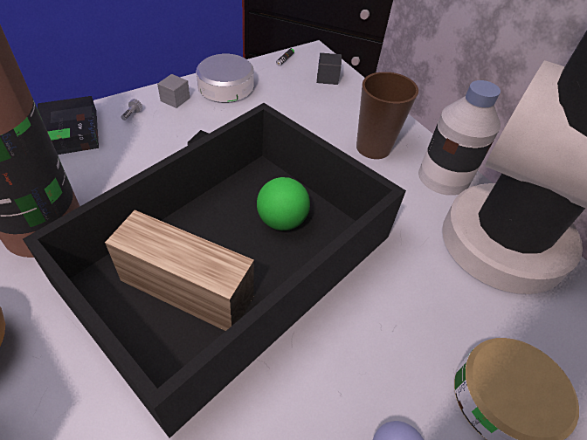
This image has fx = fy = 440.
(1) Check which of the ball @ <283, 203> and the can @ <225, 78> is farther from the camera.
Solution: The can.
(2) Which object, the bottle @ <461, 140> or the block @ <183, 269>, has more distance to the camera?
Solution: The bottle.
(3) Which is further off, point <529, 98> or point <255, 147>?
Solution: Point <255, 147>.
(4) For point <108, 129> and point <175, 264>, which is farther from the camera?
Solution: Point <108, 129>.
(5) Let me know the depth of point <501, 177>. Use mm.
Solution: 444 mm.
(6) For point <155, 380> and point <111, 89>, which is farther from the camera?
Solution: Point <111, 89>.
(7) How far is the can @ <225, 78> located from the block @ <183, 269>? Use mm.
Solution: 351 mm.
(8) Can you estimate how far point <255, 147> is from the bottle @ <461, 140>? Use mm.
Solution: 234 mm.
